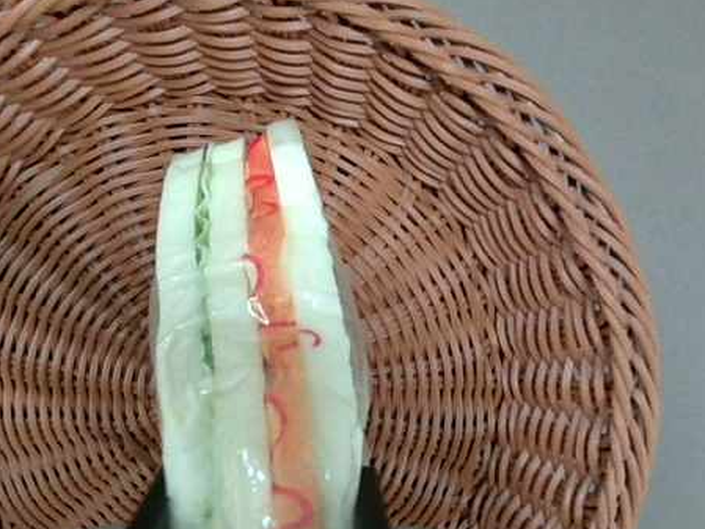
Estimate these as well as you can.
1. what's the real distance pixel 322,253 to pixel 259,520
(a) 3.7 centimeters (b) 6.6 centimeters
b
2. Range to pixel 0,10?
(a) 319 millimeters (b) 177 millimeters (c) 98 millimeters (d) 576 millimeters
b
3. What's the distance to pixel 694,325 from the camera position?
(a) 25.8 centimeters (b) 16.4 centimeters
a
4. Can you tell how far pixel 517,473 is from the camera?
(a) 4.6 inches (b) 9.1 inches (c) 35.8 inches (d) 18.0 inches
b
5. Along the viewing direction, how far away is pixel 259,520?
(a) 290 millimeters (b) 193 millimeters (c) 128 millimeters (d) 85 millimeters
c
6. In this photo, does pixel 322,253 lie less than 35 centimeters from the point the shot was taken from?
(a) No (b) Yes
b
